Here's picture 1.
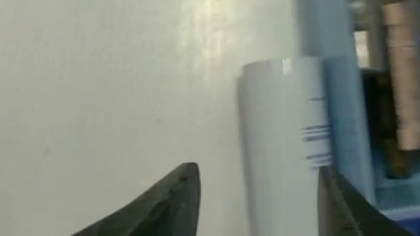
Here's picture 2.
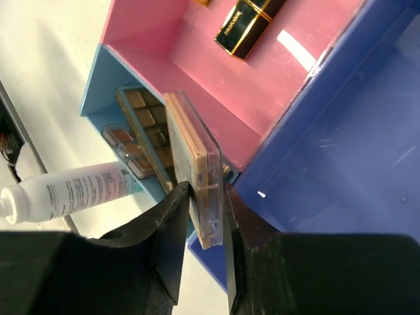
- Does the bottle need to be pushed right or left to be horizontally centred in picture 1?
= left
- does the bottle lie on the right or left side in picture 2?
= left
